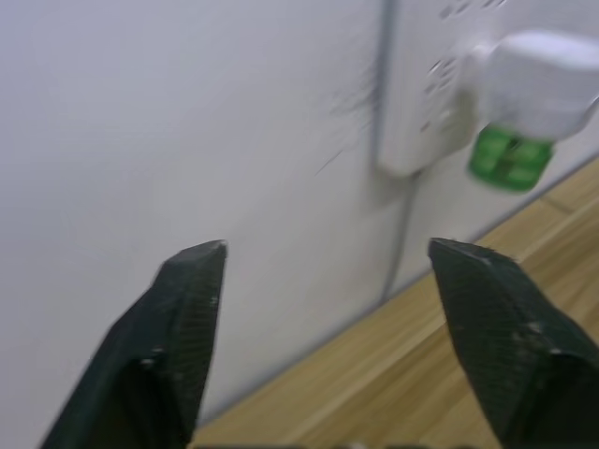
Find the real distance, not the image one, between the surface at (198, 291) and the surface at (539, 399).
0.063 metres.

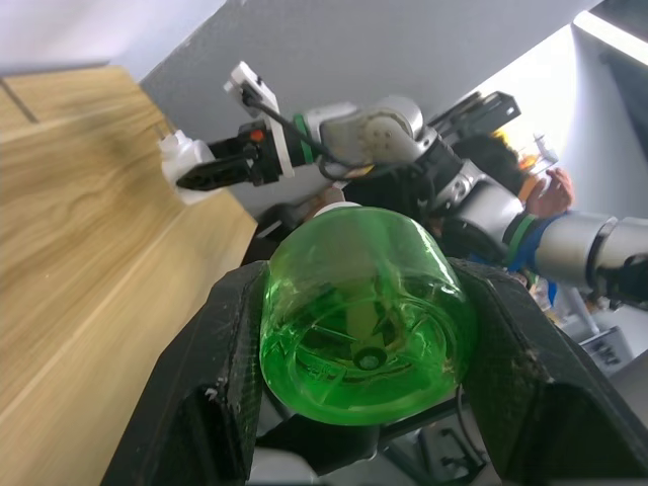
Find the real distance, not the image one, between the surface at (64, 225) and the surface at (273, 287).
0.328 metres.

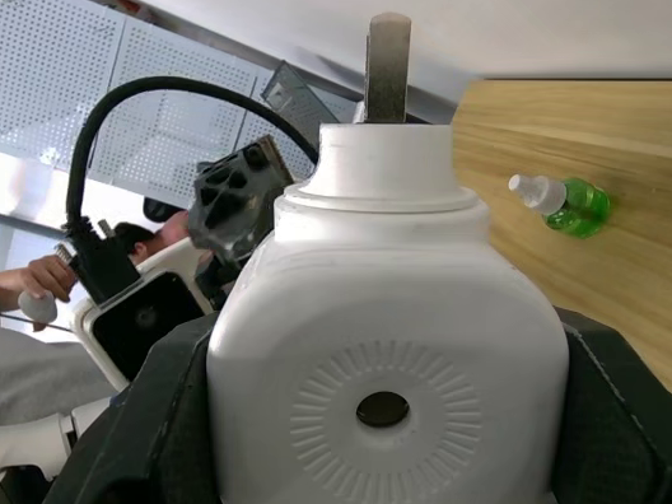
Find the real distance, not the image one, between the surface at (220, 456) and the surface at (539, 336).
0.052 metres.

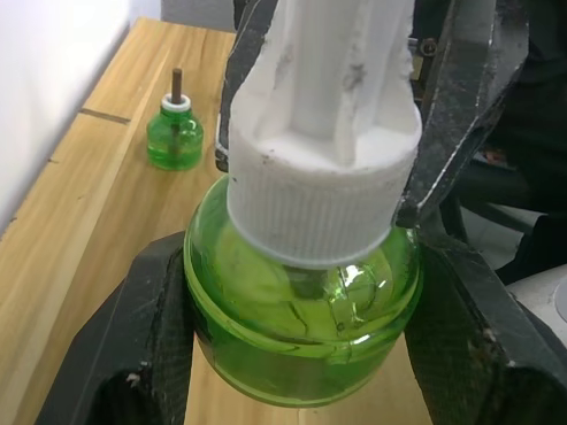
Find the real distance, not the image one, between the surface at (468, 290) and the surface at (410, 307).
0.010 metres.

